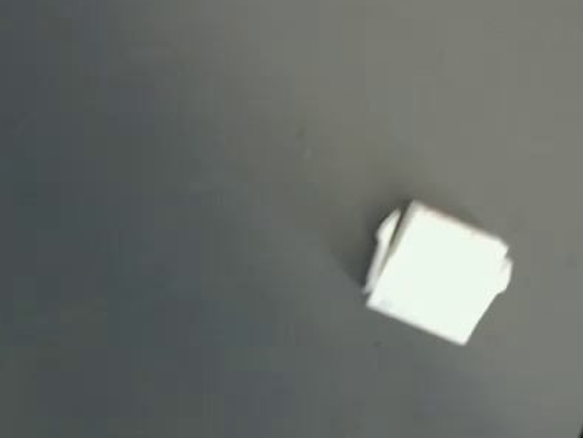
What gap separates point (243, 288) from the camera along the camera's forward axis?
0.202 metres

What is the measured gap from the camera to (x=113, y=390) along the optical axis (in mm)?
206

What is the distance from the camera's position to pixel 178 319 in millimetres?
203

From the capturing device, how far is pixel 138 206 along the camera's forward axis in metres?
0.198

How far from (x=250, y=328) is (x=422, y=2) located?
0.081 meters

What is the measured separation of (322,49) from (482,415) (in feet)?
0.306

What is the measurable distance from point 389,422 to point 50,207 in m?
0.092

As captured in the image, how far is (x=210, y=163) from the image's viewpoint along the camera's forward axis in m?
0.197

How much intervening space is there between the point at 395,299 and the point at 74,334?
7.3cm

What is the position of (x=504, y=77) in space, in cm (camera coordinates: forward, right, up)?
(19.6, 4.7, 3.1)

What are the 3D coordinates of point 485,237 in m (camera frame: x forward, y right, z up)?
(0.194, 0.042, -0.004)

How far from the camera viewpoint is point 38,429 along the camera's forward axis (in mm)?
207

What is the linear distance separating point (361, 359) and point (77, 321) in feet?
0.215

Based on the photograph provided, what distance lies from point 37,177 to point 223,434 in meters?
0.072

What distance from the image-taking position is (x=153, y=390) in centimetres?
20.6

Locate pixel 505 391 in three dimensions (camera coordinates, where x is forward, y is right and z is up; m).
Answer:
(0.209, 0.051, -0.041)

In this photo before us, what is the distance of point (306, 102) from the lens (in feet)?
0.640

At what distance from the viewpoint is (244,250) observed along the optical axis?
0.658ft
